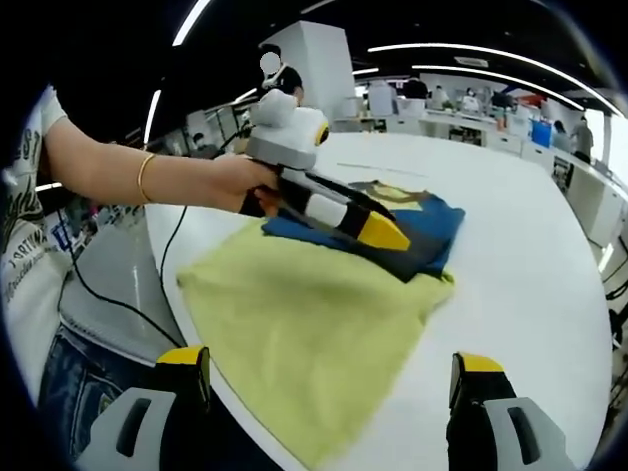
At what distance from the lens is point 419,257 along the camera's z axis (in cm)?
24.2

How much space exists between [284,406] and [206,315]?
0.527 feet

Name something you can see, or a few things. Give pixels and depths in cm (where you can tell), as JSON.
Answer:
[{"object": "yellow-green cloth", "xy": [326, 297], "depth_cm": 23.0}, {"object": "large white round-edged table", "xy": [537, 288]}]

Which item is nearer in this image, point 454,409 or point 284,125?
point 454,409

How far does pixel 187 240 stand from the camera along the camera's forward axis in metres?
0.435

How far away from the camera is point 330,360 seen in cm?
16.6

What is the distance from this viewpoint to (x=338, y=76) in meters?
2.551

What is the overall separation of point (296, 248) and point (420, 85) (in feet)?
15.466

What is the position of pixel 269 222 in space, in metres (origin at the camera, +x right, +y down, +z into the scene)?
(-0.082, -0.025, 0.387)

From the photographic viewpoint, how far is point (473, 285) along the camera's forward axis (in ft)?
0.629

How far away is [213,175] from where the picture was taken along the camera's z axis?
0.639ft

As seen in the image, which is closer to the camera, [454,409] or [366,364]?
[454,409]

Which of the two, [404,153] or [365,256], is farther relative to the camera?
[404,153]

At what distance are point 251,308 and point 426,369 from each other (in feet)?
0.658

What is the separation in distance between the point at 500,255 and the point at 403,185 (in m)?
0.270

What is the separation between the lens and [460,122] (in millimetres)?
1767

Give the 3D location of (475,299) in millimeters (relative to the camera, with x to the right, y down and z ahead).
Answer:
(178, 67, 176)

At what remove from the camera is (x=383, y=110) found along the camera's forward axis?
211.1cm
